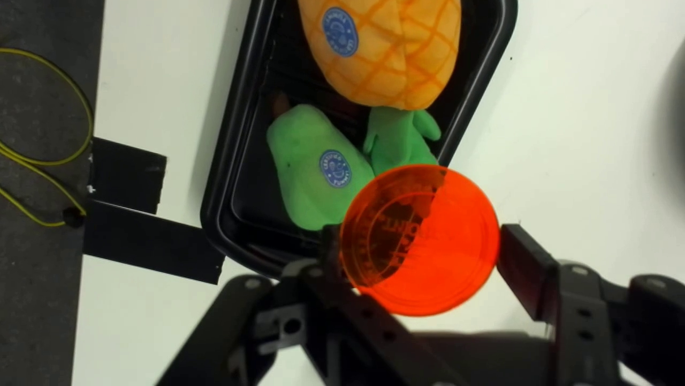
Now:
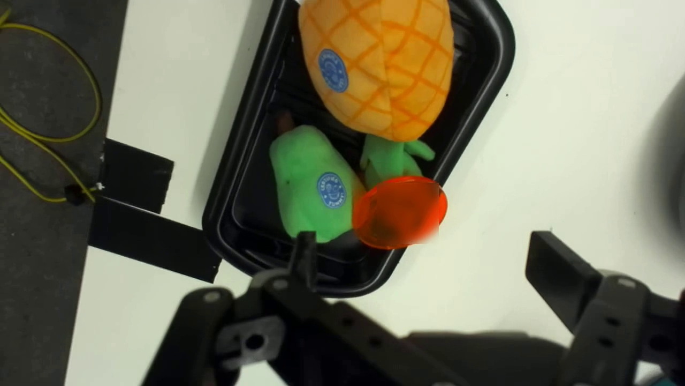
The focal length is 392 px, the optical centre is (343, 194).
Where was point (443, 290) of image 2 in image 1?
hidden
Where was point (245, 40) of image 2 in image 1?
[231, 20]
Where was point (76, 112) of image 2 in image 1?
[69, 134]
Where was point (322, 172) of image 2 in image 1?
[324, 150]
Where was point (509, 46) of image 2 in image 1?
[511, 1]
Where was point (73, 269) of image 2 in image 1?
[77, 294]
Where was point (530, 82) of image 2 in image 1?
[534, 43]
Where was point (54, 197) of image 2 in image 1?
[52, 221]
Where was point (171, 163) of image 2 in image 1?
[164, 158]
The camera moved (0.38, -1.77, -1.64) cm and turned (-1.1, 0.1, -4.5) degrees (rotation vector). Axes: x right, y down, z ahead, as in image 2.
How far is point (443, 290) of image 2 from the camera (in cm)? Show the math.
In image 1: hidden, so can't triangulate
Depth by eye: about 37.0 cm
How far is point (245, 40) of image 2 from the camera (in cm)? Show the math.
In image 1: (231, 20)
Lens distortion: small
Without the rotation = (231, 20) rotated by (1.1, -0.1, 4.5) degrees = (244, 2)
Disparity in y = 2 - 40 = -38 px
Pixels from centre = 2 - 194 = -192 px
Depth = (focal length * move down - pixels from centre * move ahead) / disparity = (392 * (-1.77) - (-192) * (-1.64)) / (-38) = (-693.84 - 314.88) / (-38) = -1008.72 / (-38) = 26.5 cm
